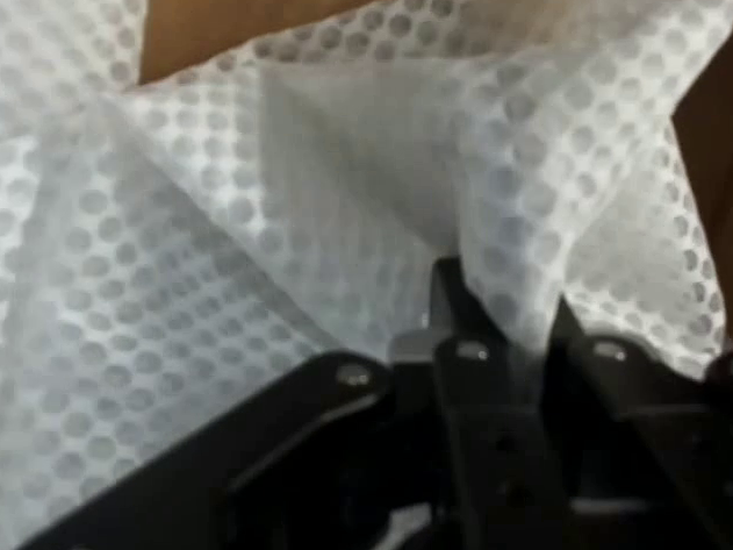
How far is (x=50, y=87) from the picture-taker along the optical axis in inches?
6.40

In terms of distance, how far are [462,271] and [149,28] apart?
8.7 centimetres

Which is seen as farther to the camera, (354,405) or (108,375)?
(108,375)

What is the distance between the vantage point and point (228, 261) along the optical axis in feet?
0.566

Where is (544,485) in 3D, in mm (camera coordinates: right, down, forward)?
(19, 23, 93)

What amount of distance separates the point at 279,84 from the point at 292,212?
27mm

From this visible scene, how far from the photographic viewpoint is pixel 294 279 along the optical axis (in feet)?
0.551

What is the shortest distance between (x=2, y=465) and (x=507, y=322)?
99mm

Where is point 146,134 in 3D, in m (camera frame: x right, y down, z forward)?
(-0.043, -0.027, 0.163)

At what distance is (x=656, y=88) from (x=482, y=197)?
0.121ft

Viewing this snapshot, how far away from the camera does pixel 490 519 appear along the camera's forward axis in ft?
0.284

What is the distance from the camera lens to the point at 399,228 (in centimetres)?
16.7

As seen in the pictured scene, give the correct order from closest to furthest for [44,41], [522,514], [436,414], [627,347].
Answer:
1. [522,514]
2. [436,414]
3. [627,347]
4. [44,41]

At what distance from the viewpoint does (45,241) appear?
165 mm

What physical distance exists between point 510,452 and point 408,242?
0.243 feet

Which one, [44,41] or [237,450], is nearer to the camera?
[237,450]

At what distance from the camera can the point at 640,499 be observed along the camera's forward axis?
0.105m

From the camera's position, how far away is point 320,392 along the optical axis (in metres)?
0.116

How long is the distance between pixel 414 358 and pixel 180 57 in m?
0.090

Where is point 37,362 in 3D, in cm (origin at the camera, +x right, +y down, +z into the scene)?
(-6.4, 1.7, 16.5)

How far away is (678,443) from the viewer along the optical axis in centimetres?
10.1

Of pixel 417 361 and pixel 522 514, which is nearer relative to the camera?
pixel 522 514

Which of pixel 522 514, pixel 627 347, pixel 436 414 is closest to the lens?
pixel 522 514
